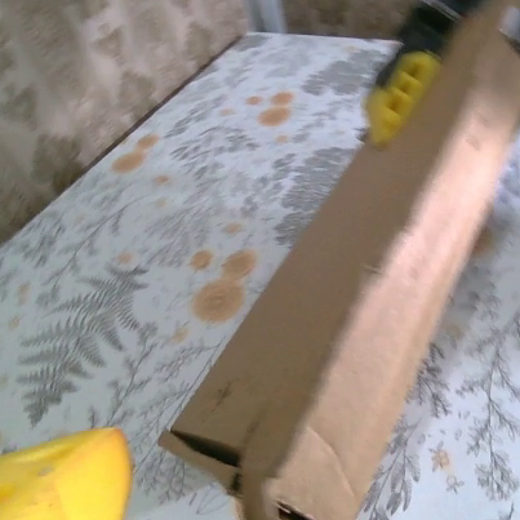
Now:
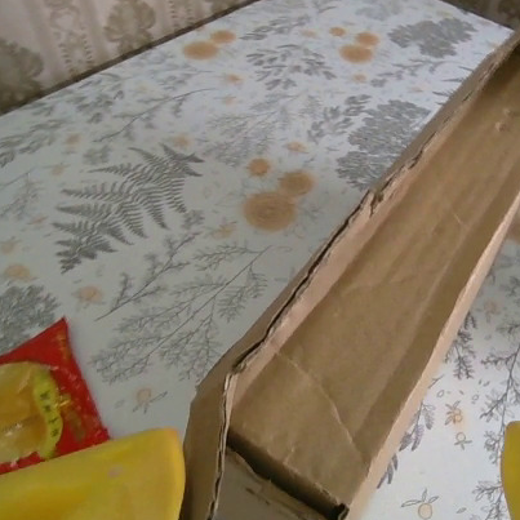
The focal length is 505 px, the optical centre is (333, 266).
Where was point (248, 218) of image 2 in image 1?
[199, 315]
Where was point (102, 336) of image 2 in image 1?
hidden
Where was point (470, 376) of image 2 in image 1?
[448, 411]
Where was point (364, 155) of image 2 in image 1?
[300, 214]
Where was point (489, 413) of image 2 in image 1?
[476, 446]
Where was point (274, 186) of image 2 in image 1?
[218, 274]
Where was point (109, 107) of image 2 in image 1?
[52, 246]
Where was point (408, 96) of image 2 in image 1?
[332, 141]
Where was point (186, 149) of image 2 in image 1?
[130, 263]
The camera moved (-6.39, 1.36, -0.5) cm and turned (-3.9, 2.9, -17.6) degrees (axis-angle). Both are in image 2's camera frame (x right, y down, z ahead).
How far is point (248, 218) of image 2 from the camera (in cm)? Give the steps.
Same point in image 1: (199, 315)
Lens distortion: small
Without the rotation = (199, 315) rotated by (3.9, -2.9, 17.6) degrees = (168, 234)
Disparity in x = 168 - 248 = -80 px
Pixels from centre = 168 - 333 = -165 px
Depth = (focal length * move right - pixels from centre * move ahead) / disparity = (505 * (-6.39) - (-165) * (-0.5)) / (-80) = (-3226.95 - 82.5) / (-80) = -3309.45 / (-80) = 41.4 cm
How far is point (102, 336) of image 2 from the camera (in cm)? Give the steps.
Same point in image 1: hidden, so can't triangulate
Depth ≈ 33.9 cm
